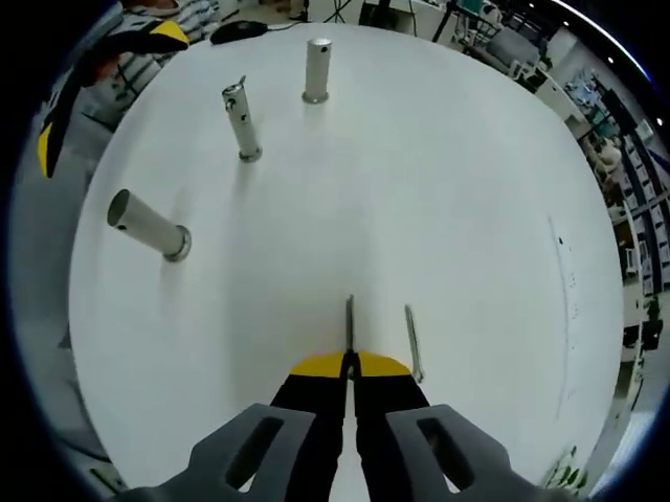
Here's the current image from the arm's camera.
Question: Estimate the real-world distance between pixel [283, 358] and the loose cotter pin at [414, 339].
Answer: Approximately 8.4 cm

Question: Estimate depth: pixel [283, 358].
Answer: Approximately 11.9 cm

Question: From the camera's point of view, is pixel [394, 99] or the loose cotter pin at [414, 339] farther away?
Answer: Pixel [394, 99]

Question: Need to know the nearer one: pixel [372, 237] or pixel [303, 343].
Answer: Pixel [303, 343]

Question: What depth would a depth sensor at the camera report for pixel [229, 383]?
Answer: Approximately 10.9 cm

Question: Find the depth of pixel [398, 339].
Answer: Approximately 13.2 cm

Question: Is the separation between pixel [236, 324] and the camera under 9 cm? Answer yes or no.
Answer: No

